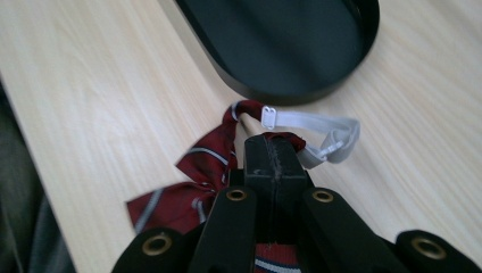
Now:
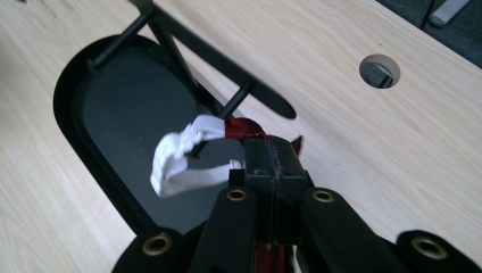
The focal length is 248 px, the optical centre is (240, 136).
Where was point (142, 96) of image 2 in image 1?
out of view
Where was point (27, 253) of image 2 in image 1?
[80, 72]
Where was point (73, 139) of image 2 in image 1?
out of view
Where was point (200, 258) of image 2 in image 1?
on the gripper
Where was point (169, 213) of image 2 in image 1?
[247, 60]
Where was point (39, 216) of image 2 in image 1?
[96, 39]
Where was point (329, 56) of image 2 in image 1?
out of view
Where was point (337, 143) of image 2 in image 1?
[458, 25]
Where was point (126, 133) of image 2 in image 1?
out of view
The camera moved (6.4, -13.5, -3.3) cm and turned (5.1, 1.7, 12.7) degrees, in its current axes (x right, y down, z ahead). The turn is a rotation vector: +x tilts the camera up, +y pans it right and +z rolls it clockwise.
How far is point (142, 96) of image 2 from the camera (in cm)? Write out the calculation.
Match in image 1: out of view, so can't triangulate
Depth ≈ 31.6 cm
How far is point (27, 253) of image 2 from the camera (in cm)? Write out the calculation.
Match in image 1: (80, 72)
Lens distortion: small
Without the rotation = (80, 72) rotated by (-5.1, -1.7, -12.7) degrees = (64, 131)
Shift in y = 131 − 253 = -122 px
Pixels from centre = 131 − 136 = -5 px
Depth = (focal length × move down − pixels from centre × move ahead) / shift = (248 × (-13.5) − (-5) × (-3.3)) / (-122) = (-3348 − 16.5) / (-122) = -3364.5 / (-122) = 27.6 cm
